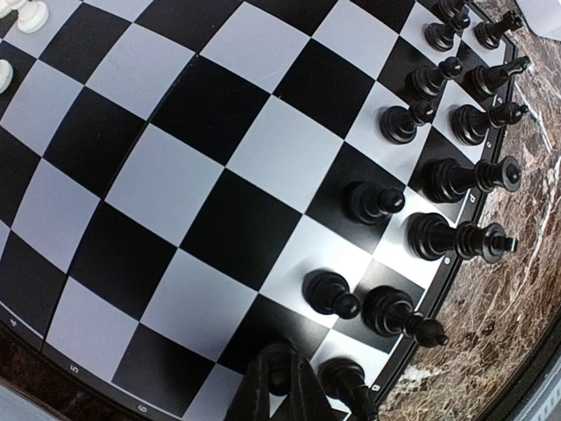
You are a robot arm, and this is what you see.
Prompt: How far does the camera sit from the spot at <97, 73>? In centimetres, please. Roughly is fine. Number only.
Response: 9

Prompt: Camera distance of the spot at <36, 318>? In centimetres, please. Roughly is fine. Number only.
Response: 9

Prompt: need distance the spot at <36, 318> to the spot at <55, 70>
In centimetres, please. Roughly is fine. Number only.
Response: 10

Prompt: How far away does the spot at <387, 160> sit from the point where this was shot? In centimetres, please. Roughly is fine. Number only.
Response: 11

